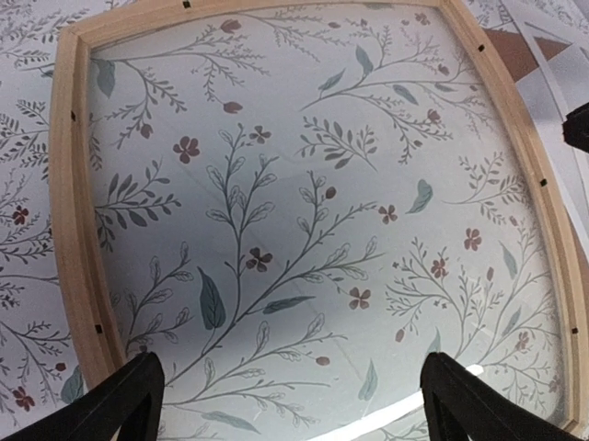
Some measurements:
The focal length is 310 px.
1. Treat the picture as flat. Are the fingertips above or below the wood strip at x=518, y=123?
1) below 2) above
1
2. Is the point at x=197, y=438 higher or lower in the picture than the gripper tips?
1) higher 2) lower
2
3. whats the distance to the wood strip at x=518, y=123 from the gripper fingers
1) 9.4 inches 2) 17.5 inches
1
